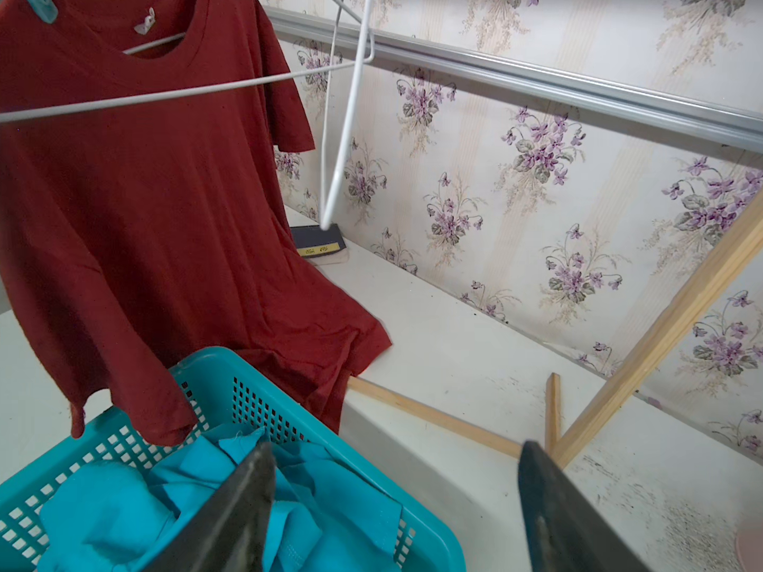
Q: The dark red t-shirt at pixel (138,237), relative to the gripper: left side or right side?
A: It's left for the dark red t-shirt at pixel (138,237).
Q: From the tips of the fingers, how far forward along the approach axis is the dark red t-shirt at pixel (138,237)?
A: Around 23.8 centimetres to go.
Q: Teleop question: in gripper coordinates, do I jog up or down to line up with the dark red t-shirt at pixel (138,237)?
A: For pointing at the dark red t-shirt at pixel (138,237), the required vertical shift in gripper coordinates is down.
